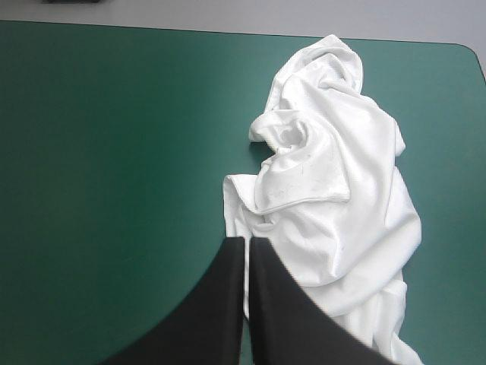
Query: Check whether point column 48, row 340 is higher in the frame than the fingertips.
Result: No.
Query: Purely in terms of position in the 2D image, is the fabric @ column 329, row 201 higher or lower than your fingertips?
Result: The fabric @ column 329, row 201 is higher in the 2D image.
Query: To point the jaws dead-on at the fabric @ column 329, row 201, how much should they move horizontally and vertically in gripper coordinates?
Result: The in-plane displacement from the gripper axis to the fabric @ column 329, row 201 amounts to 0.098 m to the right and 0.118 m down.
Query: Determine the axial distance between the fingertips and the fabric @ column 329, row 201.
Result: 0.284 m or so.
